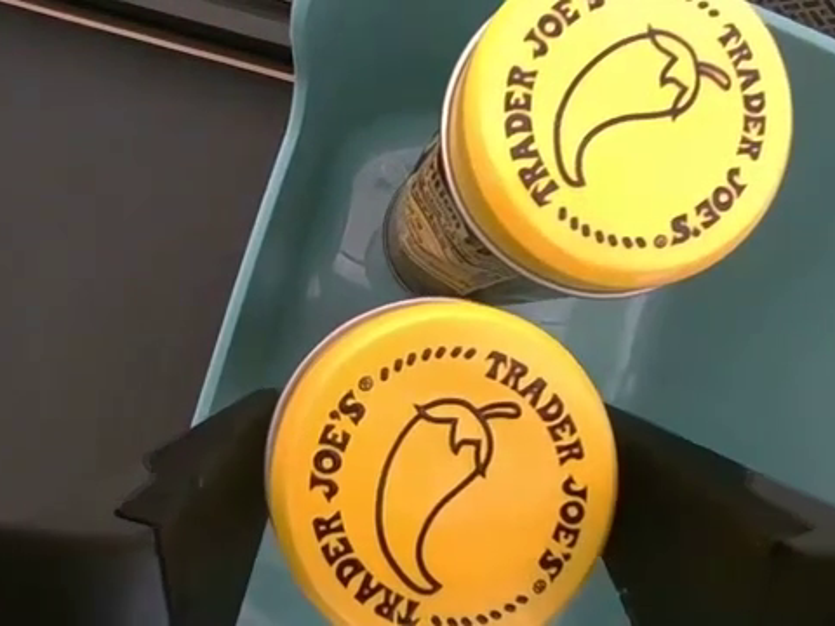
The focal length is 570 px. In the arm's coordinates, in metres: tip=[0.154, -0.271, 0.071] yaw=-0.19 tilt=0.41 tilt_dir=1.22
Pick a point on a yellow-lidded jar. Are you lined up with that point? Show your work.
Yellow-lidded jar: at (442, 466)
Spot straight below the gripper: (430, 410)
Error right in the image ~ -0.005 m (as if seen from straight overhead; perspective puts the point's pixel right of the landing spot)
Error up in the image ~ -0.002 m
Image right, in the arm's axes = (cos(yaw), sin(yaw)) = (cos(-0.19), sin(-0.19)) = (0.982, -0.189)
Image up, in the arm's axes = (-sin(yaw), cos(yaw)) = (0.189, 0.982)
Move = error right * image right + error up * image up = -0.005 * (0.982, -0.189) + (-0.002) * (0.189, 0.982) = (-0.005, -0.001) m
Target = tip + move = (0.154, -0.271) + (-0.005, -0.001) = (0.149, -0.272) m
Length of the move = sqrt((-0.005)**2 + (-0.001)**2) = 0.005 m
Lined up (within 0.02 m)? 0.005 < 0.02, so yes
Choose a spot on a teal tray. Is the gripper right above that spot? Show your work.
Teal tray: at (722, 372)
Spot straight below the gripper: (430, 410)
Error right in the image ~ 0.096 m
Error up in the image ~ 0.004 m
Image right, in the arm's axes = (cos(yaw), sin(yaw)) = (cos(-0.19), sin(-0.19)) = (0.982, -0.189)
Image up, in the arm's axes = (-sin(yaw), cos(yaw)) = (0.189, 0.982)
Move = error right * image right + error up * image up = 0.096 * (0.982, -0.189) + 0.004 * (0.189, 0.982) = (0.095, -0.014) m
Target = tip + move = (0.154, -0.271) + (0.095, -0.014) = (0.249, -0.285) m
Length of the move = sqrt(0.095**2 + (-0.014)**2) = 0.096 m
Lined up (within 0.02 m)? 0.096 >= 0.02, so no
